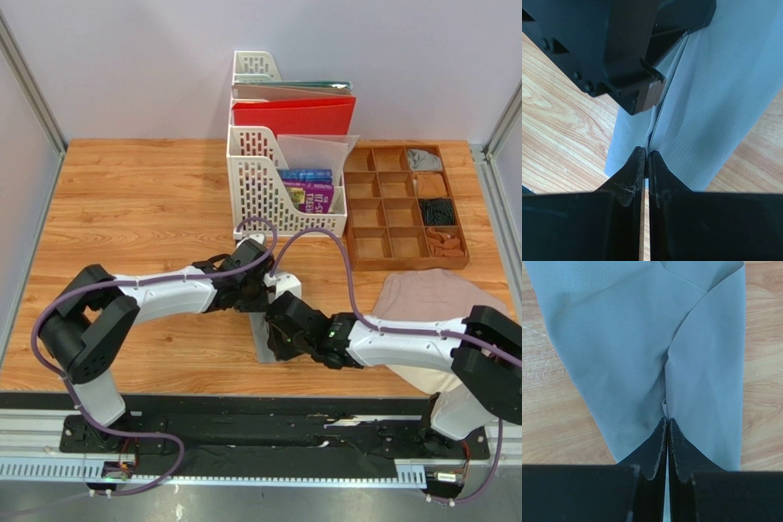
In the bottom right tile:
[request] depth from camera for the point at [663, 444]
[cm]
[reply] Around 10.2 cm.
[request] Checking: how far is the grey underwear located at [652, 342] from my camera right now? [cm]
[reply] Depth: 13.9 cm.
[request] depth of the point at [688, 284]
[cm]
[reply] 13.3 cm from the camera.
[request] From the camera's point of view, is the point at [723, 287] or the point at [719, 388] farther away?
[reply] My answer is the point at [719, 388].
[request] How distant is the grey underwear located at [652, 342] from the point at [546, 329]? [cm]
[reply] The distance is about 5.6 cm.
